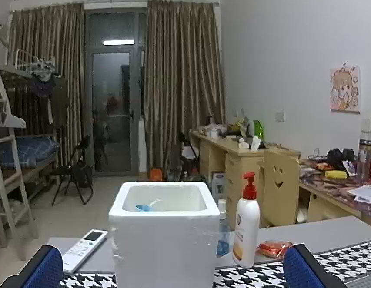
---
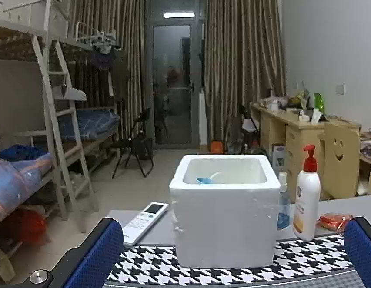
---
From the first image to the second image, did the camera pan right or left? left
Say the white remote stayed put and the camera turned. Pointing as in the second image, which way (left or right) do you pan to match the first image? right
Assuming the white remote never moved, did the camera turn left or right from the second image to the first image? right
